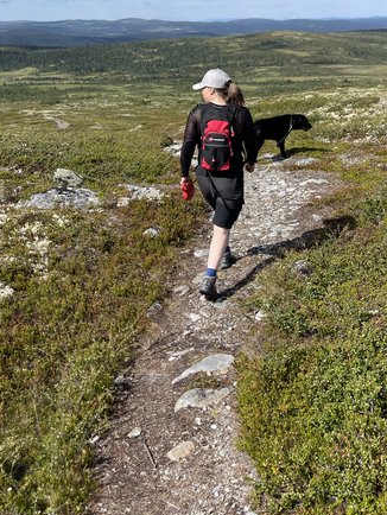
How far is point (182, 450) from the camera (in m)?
5.621
